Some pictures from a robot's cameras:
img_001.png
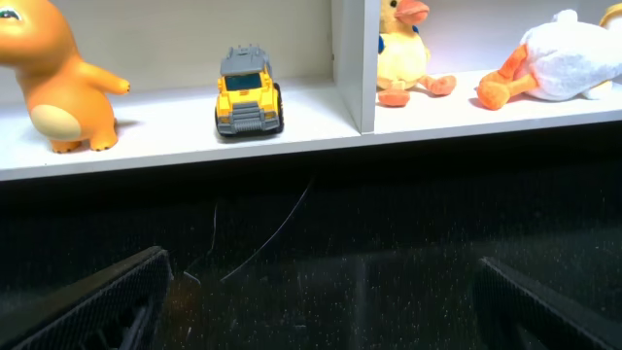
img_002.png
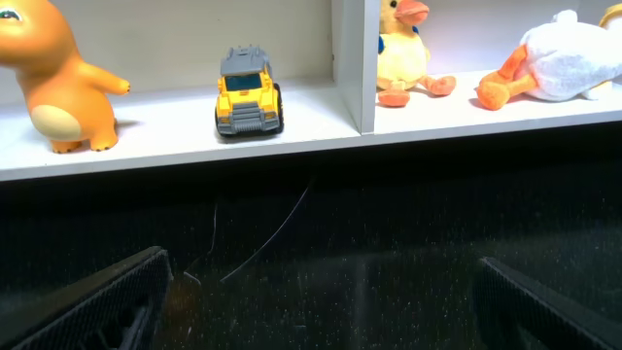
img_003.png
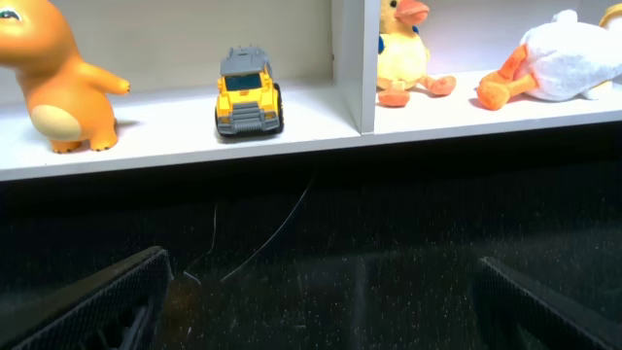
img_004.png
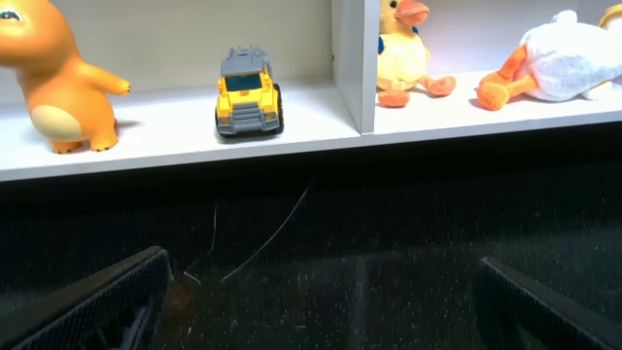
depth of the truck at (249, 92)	282 mm
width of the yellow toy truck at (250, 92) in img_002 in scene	56 mm
